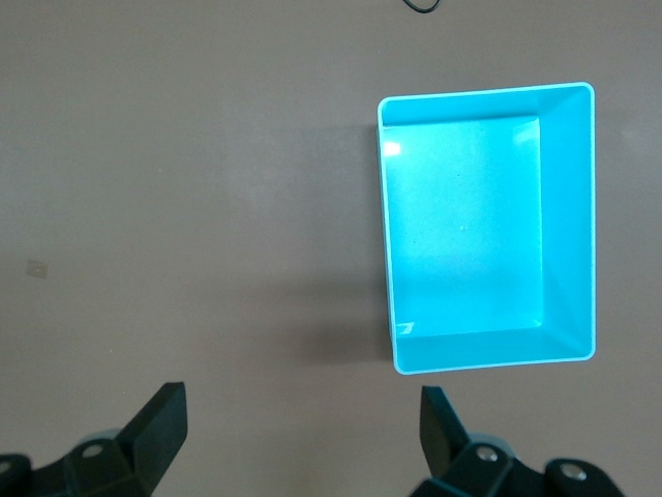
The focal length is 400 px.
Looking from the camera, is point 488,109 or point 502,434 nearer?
point 488,109

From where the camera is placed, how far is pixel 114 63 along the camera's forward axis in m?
0.527

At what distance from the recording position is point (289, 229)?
55.3cm

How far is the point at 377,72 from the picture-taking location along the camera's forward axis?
0.529 metres

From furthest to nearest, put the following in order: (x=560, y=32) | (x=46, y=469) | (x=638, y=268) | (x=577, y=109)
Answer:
(x=638, y=268), (x=560, y=32), (x=577, y=109), (x=46, y=469)

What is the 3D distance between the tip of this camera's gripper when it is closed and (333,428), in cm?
46.8

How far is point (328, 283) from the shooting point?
56.1 centimetres

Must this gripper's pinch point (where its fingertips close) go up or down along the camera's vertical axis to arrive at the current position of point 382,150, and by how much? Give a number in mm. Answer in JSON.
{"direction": "up", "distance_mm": 173}

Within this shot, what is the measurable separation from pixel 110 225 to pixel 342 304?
34.2 centimetres

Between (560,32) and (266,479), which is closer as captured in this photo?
(560,32)

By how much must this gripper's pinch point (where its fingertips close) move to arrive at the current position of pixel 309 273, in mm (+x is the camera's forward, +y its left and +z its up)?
(396, 22, 27)

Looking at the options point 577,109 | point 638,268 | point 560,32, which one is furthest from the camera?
point 638,268

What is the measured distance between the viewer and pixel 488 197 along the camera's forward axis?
0.550 metres

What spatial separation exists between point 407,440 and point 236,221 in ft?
1.324

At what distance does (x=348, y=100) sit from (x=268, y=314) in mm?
312

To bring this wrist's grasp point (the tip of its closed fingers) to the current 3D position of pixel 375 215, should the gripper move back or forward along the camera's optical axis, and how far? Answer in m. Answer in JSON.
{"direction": "forward", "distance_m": 0.387}

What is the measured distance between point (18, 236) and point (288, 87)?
0.428m

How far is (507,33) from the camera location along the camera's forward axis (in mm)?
524

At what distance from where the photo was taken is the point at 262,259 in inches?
21.95

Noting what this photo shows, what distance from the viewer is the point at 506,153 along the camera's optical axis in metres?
0.543

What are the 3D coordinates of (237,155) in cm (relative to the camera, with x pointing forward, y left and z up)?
(54.1, 13.0, 12.8)

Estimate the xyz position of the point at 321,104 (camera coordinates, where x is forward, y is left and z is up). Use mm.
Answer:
(534, 17, 195)

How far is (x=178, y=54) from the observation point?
52.6 centimetres

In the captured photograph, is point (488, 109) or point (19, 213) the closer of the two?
point (488, 109)

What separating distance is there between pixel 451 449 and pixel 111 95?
59.6 centimetres

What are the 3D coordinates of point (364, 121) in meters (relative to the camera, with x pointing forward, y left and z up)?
(0.537, -0.042, 0.172)

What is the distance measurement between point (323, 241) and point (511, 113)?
0.985ft
